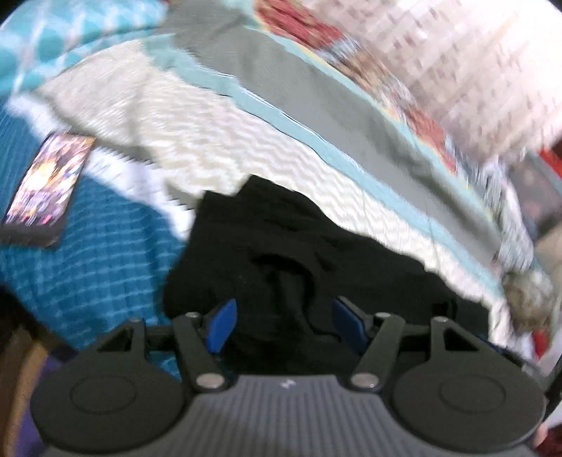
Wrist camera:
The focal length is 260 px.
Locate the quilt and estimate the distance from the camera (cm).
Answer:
[197, 140], 31.9 cm
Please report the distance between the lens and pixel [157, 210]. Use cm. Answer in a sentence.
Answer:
It's about 21.9 cm away.
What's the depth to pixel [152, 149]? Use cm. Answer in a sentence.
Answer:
The camera is 25.9 cm from pixel [152, 149].
